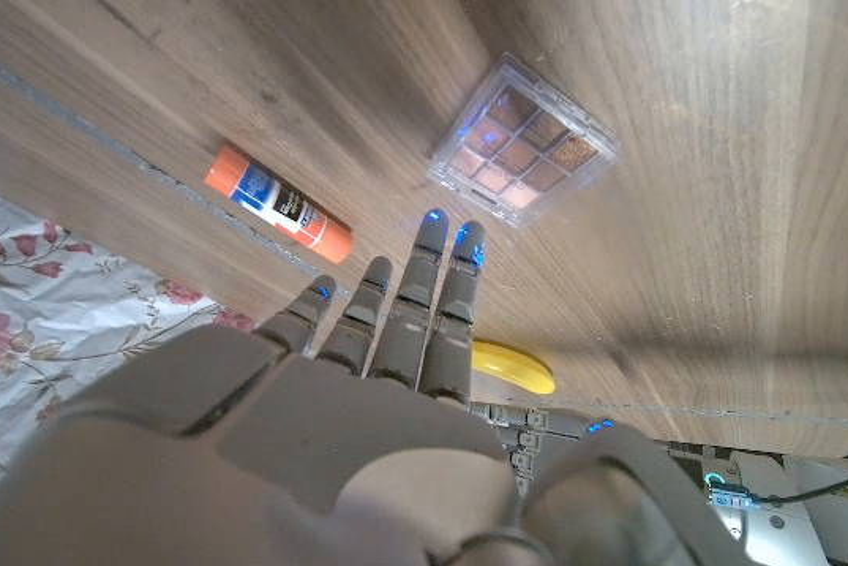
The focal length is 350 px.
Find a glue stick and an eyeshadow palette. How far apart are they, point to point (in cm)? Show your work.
Glue stick: at (240, 179), depth: about 23.3 cm
Eyeshadow palette: at (525, 149), depth: about 18.0 cm
Difference in the image plane: about 17.2 cm
Depth difference = 23.3 - 18.0 = 5.3 cm
Distance = sqrt(difference in the image plane^2 + depth difference^2) = sqrt(17.2^2 + 5.3^2) = 18.0 cm
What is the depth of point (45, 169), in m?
0.315
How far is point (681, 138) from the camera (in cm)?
16.4
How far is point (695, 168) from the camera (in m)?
0.175
